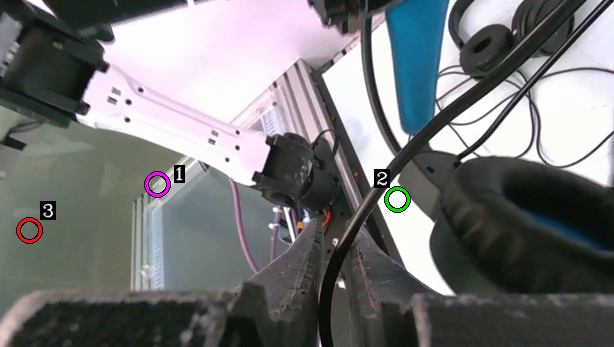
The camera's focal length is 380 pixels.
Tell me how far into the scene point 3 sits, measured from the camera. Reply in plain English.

I'd estimate 1365 mm.

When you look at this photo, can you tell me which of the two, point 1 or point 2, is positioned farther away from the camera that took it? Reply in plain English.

I think point 1.

